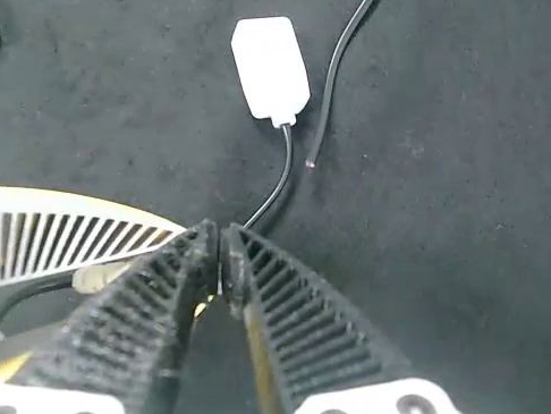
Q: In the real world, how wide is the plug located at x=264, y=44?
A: about 3.3 cm
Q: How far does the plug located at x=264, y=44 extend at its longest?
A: about 5.4 cm
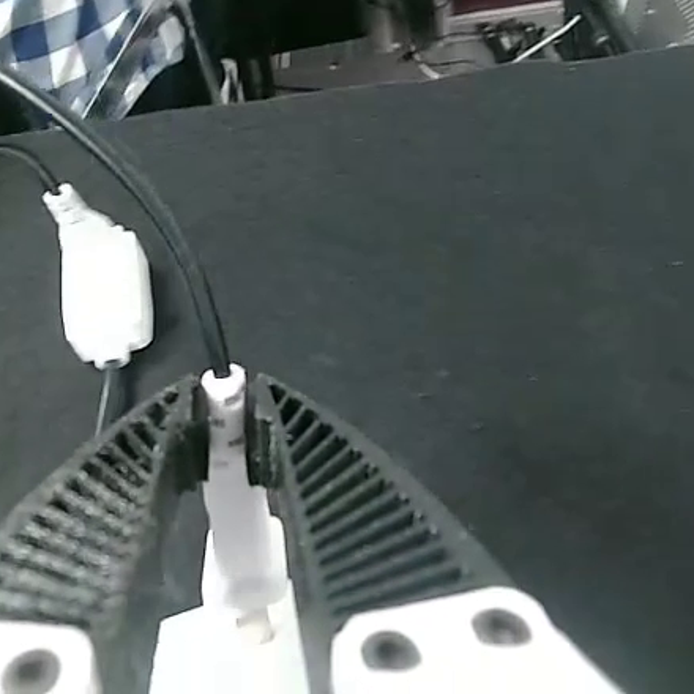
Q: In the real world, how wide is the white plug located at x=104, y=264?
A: about 3.2 cm
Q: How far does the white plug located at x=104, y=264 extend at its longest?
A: about 5.9 cm
